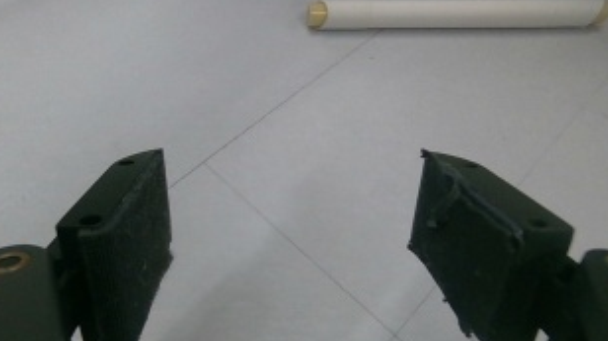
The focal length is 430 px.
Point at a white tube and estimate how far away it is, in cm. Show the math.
Pixel: (458, 12)
Endpoints: (306, 15), (606, 13)
Apparent span = sqrt((606 - 306)**2 + (15 - 13)**2) = 300 px
Physical span ~ 14.5 cm
Depth = focal length * physical span / apparent span = 430 * 14.5 / 300 = 20.8 cm
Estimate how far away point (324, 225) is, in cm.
15.6
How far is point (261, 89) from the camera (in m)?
0.184
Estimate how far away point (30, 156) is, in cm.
16.3
